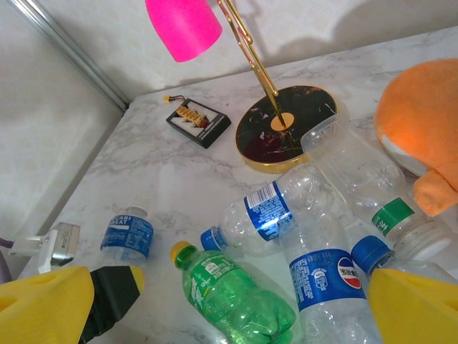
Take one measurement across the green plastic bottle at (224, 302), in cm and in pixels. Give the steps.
True span ≈ 5.8 cm
Edges: (210, 323), (247, 272)
Span in pixels = √((247 − 210)² + (323 − 272)²) = 63 px
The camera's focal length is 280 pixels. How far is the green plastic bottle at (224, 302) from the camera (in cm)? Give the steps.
Depth = focal length × true span / span in pixels = 280 × 5.8 / 63 = 25.8 cm
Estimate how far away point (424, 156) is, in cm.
24.6
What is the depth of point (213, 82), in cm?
60.5
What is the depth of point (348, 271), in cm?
23.0
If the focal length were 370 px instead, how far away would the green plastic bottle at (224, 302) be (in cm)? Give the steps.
Depth = focal length × true span / span in pixels = 370 × 5.8 / 63 = 34.1 cm
